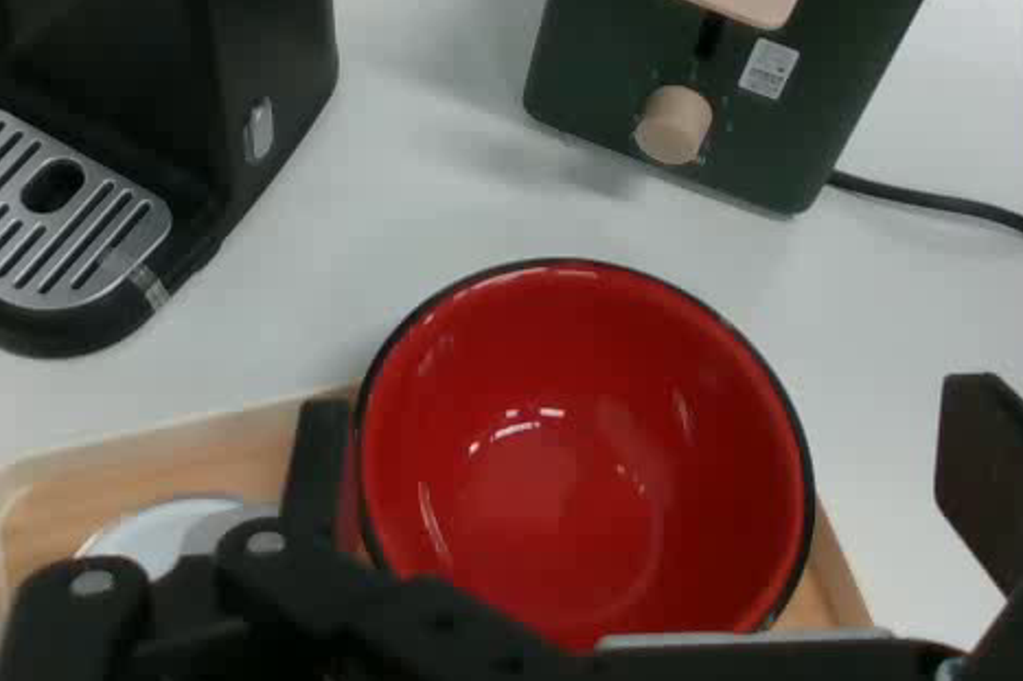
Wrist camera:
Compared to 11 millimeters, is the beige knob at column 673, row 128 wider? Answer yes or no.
Yes.

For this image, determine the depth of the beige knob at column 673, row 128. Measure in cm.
52.3 centimeters.

